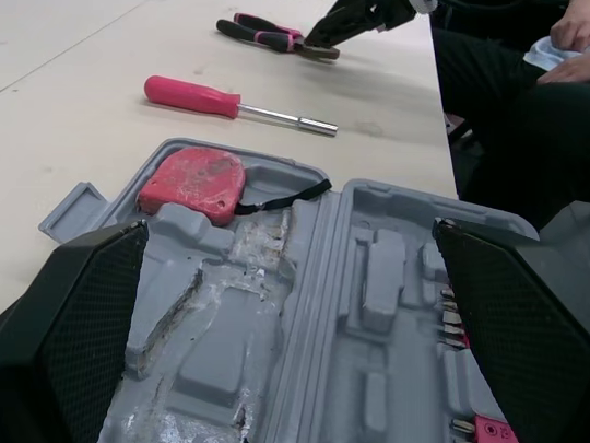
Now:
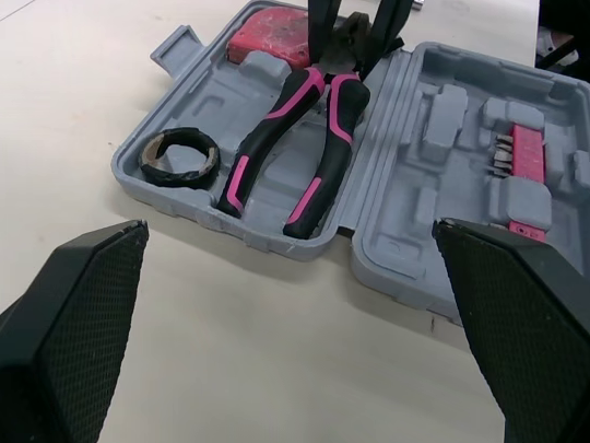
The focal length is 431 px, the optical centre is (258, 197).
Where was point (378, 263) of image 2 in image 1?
out of view
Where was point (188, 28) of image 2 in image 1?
[88, 186]
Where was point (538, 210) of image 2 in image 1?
hidden
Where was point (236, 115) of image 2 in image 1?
[146, 289]
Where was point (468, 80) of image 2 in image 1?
[401, 215]
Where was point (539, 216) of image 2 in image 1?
hidden
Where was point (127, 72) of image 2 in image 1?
[18, 233]
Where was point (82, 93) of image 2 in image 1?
out of view
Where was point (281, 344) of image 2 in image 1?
out of view
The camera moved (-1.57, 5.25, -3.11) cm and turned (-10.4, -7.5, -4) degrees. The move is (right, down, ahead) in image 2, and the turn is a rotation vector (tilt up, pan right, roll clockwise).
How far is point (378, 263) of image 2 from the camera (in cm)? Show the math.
Same point in image 1: out of view, so can't triangulate
Estimated depth ≈ 18.7 cm
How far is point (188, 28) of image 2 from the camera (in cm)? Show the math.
Same point in image 1: (88, 186)
Lens distortion: small
Corrected for the turn = (88, 186) rotated by (10.4, 7.5, 4) degrees = (151, 99)
Disparity in y = 99 - 28 = 71 px
Pixels from centre = 99 - 197 = -98 px
Depth = (focal length × move down - pixels from centre × move ahead) / disparity = (431 × 5.25 - (-98) × (-3.11)) / 71 = (2262.75 - 304.78) / 71 = 1957.97 / 71 = 27.6 cm
